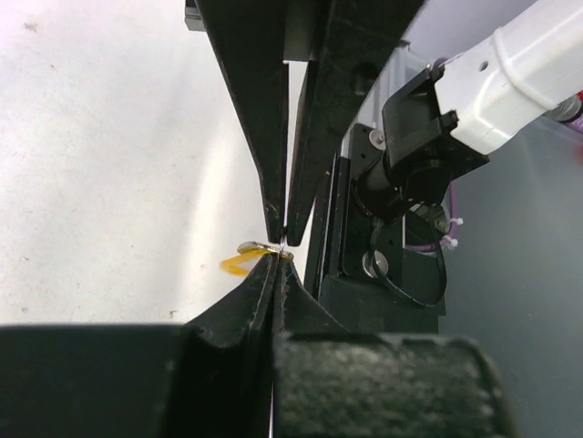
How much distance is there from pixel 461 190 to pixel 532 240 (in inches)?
4.79

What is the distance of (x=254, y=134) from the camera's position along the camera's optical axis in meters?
0.114

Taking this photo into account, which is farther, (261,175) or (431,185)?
(431,185)

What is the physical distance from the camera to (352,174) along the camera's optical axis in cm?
39.7

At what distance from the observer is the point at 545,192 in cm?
53.0

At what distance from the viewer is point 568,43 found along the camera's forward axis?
0.663 feet

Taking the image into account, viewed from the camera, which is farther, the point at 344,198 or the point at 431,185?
the point at 344,198

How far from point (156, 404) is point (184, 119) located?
0.369 m

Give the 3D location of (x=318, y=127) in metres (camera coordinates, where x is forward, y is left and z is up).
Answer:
(0.111, -0.009, 0.030)

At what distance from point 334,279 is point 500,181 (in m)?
0.318

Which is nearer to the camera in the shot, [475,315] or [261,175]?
[261,175]

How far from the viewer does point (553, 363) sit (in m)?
0.402

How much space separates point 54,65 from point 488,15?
21.77 inches

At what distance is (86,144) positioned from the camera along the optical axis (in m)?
0.319

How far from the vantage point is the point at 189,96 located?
0.378 metres

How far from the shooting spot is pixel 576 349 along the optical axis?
422 millimetres

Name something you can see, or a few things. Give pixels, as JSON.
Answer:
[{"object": "yellow-capped key", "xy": [239, 264]}]

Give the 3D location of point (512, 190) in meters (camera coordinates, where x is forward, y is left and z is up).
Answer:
(0.504, -0.317, 0.047)
